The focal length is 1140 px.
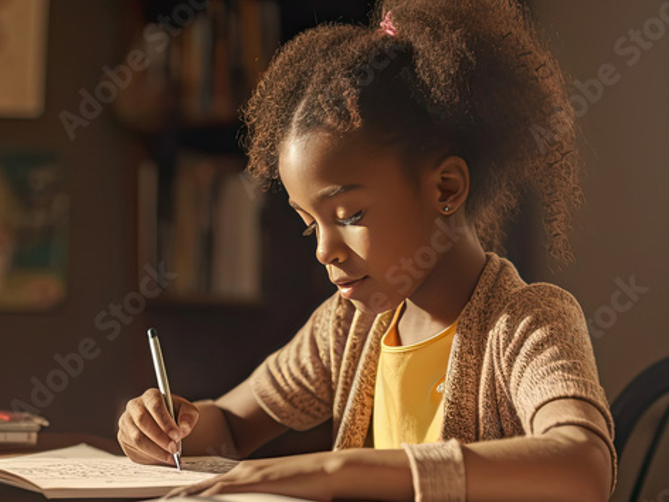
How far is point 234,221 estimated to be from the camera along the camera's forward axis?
251cm

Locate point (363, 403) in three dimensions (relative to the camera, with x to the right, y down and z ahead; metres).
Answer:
(0.03, 0.18, 1.35)

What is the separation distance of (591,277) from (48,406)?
4.35 feet

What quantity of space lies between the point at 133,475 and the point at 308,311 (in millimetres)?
1399

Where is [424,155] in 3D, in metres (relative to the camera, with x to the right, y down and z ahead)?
(0.09, -0.10, 1.23)

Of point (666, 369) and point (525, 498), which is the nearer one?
point (525, 498)

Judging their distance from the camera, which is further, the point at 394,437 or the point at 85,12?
the point at 85,12

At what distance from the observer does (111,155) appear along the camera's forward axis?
279 centimetres

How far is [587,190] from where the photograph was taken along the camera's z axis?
244 centimetres

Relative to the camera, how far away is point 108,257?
2.79 meters

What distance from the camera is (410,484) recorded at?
79cm

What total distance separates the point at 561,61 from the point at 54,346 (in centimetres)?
136

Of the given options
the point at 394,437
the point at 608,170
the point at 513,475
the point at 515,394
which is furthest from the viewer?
the point at 608,170

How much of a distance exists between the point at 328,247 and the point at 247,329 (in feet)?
4.28

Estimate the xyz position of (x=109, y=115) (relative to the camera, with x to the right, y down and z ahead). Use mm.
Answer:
(-552, -334, 2784)

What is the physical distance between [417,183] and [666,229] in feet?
4.26

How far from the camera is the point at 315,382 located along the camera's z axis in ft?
4.82

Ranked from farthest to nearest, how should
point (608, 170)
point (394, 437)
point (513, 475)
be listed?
point (608, 170), point (394, 437), point (513, 475)

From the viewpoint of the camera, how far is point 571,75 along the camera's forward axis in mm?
2472

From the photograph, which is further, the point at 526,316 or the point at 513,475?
the point at 526,316

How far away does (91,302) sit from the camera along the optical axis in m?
2.77

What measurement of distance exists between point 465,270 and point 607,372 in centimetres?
124

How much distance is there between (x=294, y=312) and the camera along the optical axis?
241cm
